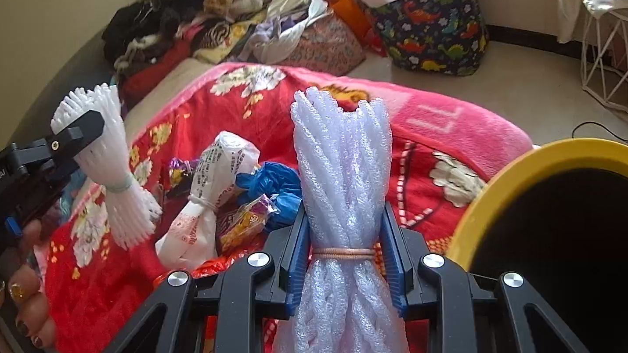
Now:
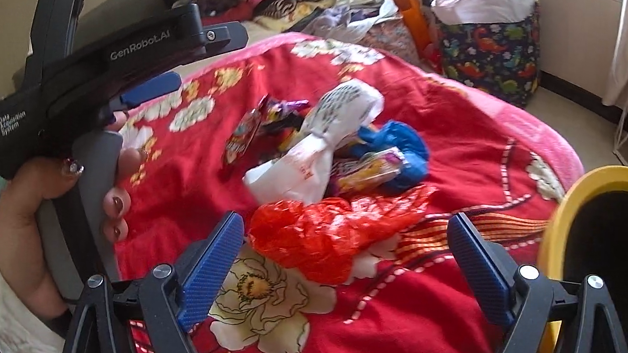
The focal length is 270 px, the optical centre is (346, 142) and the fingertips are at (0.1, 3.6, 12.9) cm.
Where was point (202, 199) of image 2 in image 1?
[139, 268]
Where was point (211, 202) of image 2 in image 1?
[144, 270]
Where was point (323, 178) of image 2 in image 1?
[208, 238]
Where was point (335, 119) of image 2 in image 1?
[206, 181]
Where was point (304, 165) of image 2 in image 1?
[186, 233]
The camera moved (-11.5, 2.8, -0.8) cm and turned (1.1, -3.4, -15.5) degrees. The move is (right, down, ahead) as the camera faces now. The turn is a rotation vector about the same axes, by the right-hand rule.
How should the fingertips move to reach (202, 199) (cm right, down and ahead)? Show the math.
Same point in image 1: (139, 268)
Lens distortion: too large to triangulate
Estimated depth ≈ 25.0 cm
Right of the camera ≈ -15.1 cm
Down from the camera ≈ 5.9 cm
From the fingertips = (right, down, depth) − fingertips = (-15.1, 5.9, 25.0) − (0.1, 3.6, 12.9) = (-15.2, 2.3, 12.1) cm
Between the fingers? no
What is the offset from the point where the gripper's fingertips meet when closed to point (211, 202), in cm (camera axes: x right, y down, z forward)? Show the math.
Same point in image 1: (144, 270)
Lens distortion: too large to triangulate
Estimated depth ≈ 24.0 cm
Right of the camera ≈ -13.5 cm
Down from the camera ≈ 5.9 cm
From the fingertips = (right, down, depth) − fingertips = (-13.5, 5.9, 24.0) − (0.1, 3.6, 12.9) = (-13.6, 2.3, 11.1) cm
Between the fingers? no
